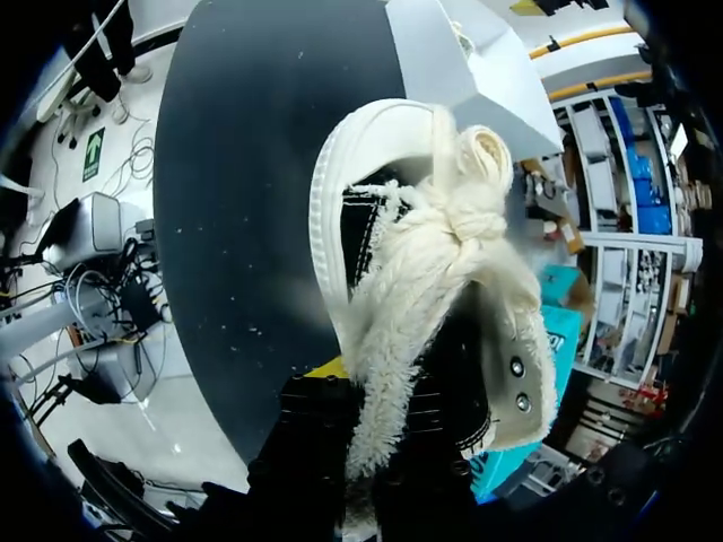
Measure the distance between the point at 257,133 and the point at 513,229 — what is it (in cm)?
50.1

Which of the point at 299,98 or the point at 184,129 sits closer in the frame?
the point at 184,129

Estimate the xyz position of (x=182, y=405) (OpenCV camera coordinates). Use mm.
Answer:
(-887, 674, 768)

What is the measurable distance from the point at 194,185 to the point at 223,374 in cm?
23.2

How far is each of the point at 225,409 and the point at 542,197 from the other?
1834mm

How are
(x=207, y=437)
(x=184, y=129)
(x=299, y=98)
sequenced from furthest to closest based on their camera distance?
(x=207, y=437)
(x=299, y=98)
(x=184, y=129)

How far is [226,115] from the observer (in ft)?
0.712

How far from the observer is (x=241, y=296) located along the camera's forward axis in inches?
9.80

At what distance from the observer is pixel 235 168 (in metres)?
0.233

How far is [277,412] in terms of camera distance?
27.2cm

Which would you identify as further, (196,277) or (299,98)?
(299,98)

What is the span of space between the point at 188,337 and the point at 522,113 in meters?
0.536

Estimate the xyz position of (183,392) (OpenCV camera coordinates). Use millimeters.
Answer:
(-853, 588, 776)

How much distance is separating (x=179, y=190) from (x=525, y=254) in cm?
65.5

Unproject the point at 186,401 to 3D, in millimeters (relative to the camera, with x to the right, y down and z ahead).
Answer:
(-851, 642, 781)

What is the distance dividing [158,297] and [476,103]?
3.622 ft

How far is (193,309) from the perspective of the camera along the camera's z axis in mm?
226

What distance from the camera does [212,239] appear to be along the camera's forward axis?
0.231m

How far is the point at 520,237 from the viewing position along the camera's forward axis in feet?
1.477

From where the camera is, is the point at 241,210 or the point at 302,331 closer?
the point at 241,210

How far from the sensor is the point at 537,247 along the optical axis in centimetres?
141.7

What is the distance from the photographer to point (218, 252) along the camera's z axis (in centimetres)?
23.5

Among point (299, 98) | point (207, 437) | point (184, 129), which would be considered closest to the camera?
point (184, 129)
